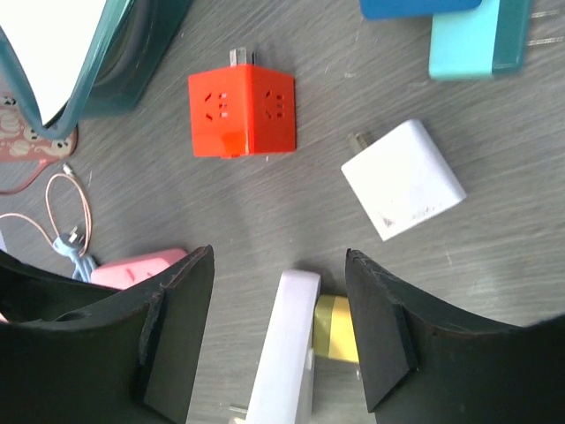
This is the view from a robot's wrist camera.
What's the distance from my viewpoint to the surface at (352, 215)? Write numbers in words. Ten inches
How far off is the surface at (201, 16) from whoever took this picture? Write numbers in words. Twelve inches
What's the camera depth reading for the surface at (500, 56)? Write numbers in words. Seven inches
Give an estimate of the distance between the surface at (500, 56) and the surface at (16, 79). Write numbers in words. Eighteen inches
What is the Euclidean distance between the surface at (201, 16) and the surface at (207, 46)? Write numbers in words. One inch
